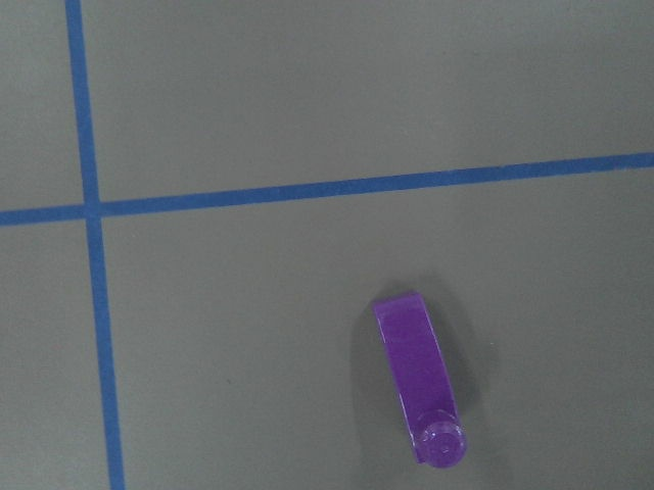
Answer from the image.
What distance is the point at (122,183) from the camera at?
Approx. 31.0 centimeters.
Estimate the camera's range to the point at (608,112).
Approx. 31.4 centimeters.
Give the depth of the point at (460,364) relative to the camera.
Approx. 31.7 centimeters.
